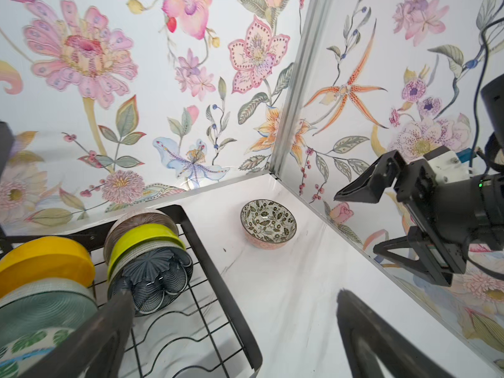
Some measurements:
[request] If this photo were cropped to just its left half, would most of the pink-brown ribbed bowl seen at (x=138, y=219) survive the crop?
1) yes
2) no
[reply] 1)
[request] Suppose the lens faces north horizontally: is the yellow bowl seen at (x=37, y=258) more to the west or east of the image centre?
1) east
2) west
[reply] 2)
